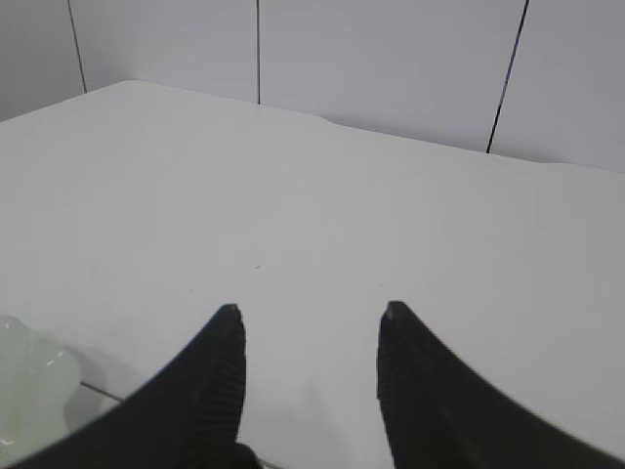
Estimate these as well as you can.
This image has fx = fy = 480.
The distance from the camera to pixel (461, 73) is 71.5 centimetres.
The distance from the camera to the grey panelled wall at (390, 59) is 74.6 centimetres.
The distance from the camera to pixel (314, 389) is 34.3 centimetres.
The distance from the camera to pixel (217, 387) is 8.6 centimetres.
The distance from the camera to pixel (209, 197) is 56.8 centimetres.
The distance from the camera to pixel (593, 289) is 45.5 centimetres.
